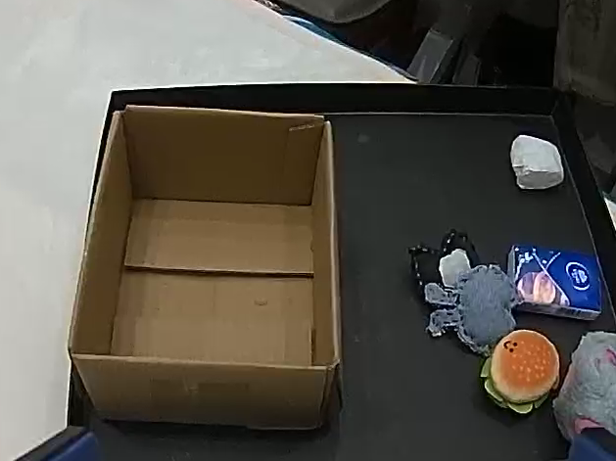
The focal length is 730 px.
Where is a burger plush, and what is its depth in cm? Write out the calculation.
Pixel: (523, 372)
Endpoints: (495, 344), (548, 398)
Size in pixels = √((548 − 495)² + (398 − 344)²) = 76 px
Actual size ≈ 5.4 cm
Distance from the camera = focal length × actual size / size in pixels = 730 × 5.4 / 76 = 51.9 cm
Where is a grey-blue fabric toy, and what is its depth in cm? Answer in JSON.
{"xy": [469, 300], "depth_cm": 53.0}
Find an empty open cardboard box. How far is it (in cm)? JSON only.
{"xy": [210, 264], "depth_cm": 54.4}
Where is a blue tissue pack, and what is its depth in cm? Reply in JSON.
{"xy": [557, 279], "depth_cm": 54.9}
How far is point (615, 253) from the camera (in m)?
0.565
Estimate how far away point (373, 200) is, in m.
0.606
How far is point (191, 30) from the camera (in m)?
0.719
